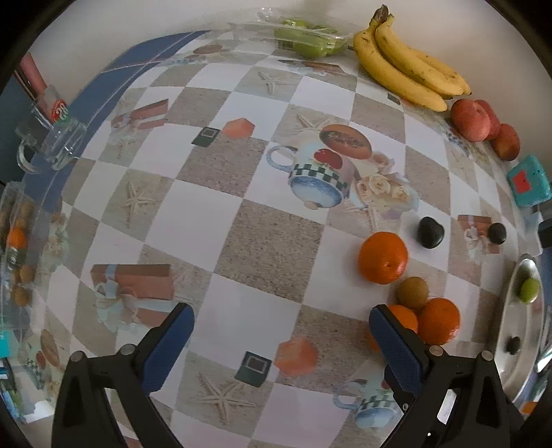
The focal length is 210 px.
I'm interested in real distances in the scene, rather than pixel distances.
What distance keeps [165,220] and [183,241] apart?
0.025m

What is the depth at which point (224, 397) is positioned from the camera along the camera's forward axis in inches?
4.85

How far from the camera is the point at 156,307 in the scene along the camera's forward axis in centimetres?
13.7

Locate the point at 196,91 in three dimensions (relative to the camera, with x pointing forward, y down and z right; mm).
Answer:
(190, -179, -98)

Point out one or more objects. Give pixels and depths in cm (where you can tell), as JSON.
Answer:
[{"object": "teal box", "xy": [528, 179]}, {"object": "glass mug", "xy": [52, 145]}, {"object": "oranges", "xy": [438, 321], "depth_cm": 11.6}]

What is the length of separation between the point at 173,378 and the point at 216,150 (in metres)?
0.196

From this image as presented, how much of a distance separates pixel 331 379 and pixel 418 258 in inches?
4.87

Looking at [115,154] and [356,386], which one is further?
[115,154]

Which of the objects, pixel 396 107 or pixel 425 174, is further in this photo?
pixel 396 107

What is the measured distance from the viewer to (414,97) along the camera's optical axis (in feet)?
0.648

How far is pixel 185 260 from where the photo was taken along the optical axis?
0.484ft

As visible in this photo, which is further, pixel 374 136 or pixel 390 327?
pixel 374 136

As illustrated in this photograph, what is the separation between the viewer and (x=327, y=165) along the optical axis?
17.3 centimetres

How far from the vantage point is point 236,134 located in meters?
0.177

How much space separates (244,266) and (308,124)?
0.147m

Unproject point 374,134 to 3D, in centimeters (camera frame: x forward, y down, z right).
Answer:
(18.6, -11.4, 10.0)

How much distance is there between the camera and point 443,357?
56 millimetres

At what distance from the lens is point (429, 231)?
0.476ft
